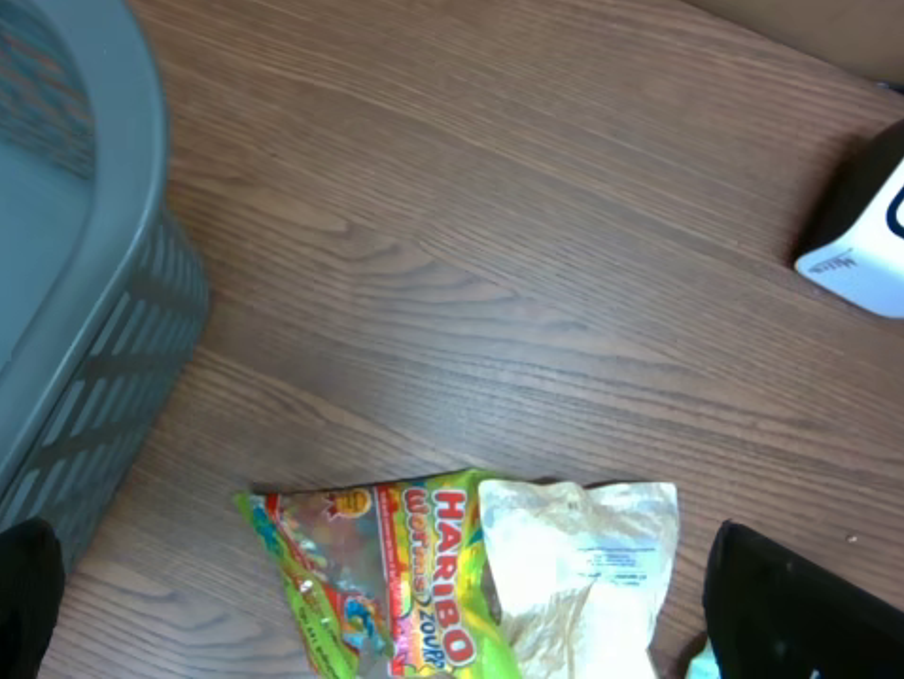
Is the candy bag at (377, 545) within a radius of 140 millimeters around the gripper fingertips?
No.
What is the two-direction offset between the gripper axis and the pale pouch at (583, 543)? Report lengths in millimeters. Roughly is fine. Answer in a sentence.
The sideways and vertical offset from the gripper's axis to the pale pouch at (583, 543) is 128 millimeters right and 209 millimeters down.
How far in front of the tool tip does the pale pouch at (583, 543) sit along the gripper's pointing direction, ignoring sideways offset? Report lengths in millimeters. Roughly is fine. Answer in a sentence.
The remaining forward travel before the fingers are even with the pale pouch at (583, 543) is 217 millimeters.
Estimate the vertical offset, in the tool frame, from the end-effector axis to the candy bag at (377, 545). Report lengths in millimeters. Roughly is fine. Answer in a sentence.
The gripper's vertical error to the candy bag at (377, 545), expressed in its own frame, is 218 millimeters down.
